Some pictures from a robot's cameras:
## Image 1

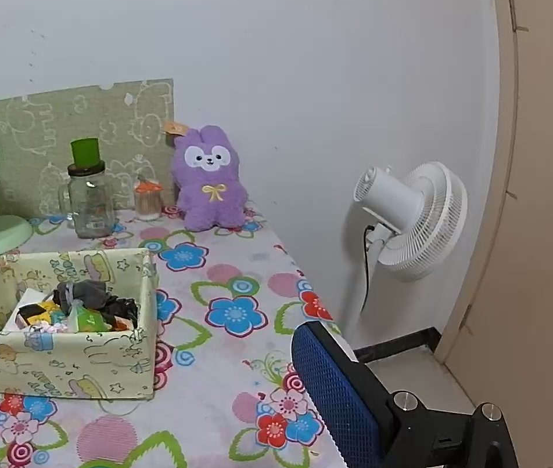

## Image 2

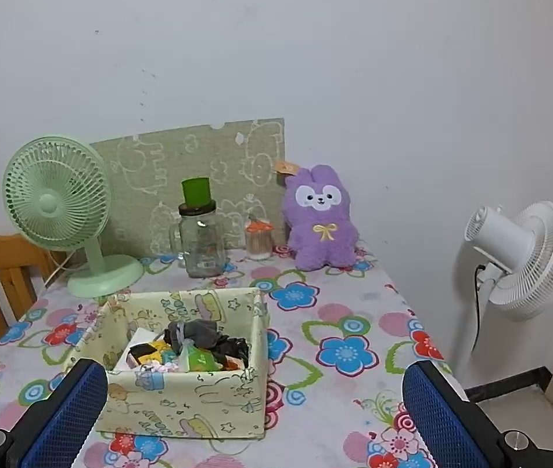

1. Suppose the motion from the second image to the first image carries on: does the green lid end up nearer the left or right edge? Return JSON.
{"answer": "left"}
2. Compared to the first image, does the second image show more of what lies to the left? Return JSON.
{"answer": "yes"}
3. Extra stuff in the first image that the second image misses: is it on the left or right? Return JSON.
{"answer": "right"}
